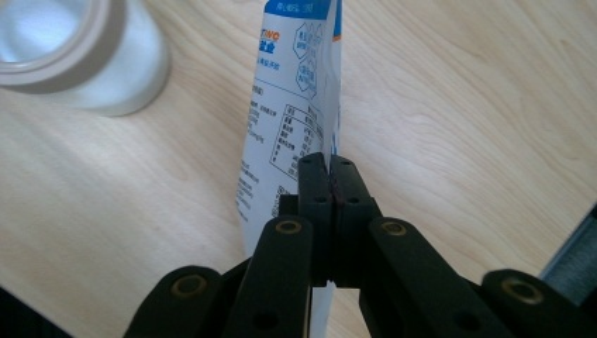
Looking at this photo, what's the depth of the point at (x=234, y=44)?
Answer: 0.222 m
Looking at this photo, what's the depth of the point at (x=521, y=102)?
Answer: 0.254 m
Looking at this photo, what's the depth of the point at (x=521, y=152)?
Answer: 0.256 m
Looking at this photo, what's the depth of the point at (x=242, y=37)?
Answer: 0.222 m
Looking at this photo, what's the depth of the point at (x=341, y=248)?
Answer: 0.081 m
